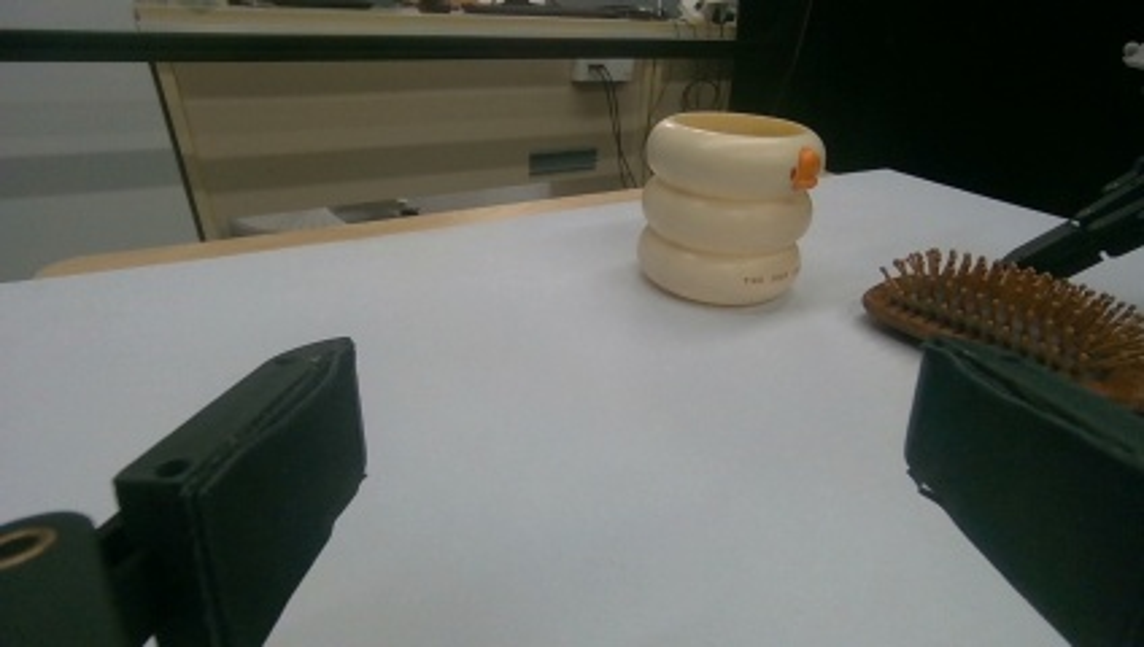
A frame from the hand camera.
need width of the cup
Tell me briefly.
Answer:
Looks like 9.6 cm.
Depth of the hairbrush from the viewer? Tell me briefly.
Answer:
Roughly 29.6 cm from the viewpoint.
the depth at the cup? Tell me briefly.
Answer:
The camera is 32.2 cm from the cup.
